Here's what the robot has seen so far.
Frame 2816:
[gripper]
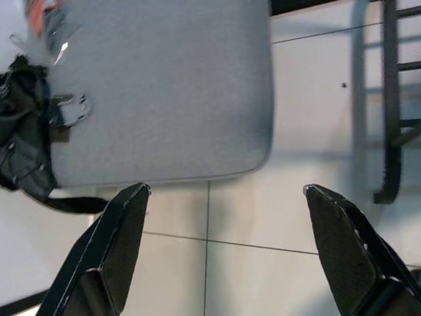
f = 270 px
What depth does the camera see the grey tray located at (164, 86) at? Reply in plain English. The grey tray located at (164, 86) sits about 47.3 centimeters away.
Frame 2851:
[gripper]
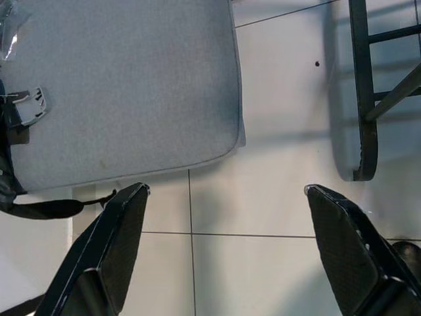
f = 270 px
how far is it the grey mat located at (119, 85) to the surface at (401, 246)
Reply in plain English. About 65.4 centimeters, straight-line.
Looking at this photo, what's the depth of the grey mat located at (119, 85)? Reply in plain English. The grey mat located at (119, 85) sits about 44.1 centimeters away.
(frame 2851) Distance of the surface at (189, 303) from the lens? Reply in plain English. I'd say 77.6 centimeters.
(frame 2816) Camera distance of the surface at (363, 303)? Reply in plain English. Approximately 7.5 centimeters.
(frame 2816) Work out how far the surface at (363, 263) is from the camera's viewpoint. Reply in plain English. 7.4 centimeters, roughly.
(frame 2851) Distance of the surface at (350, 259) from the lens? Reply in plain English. It's 8.0 centimeters away.
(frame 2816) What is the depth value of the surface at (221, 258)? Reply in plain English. Close to 79.2 centimeters.
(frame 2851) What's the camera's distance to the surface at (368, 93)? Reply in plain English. I'd say 53.6 centimeters.
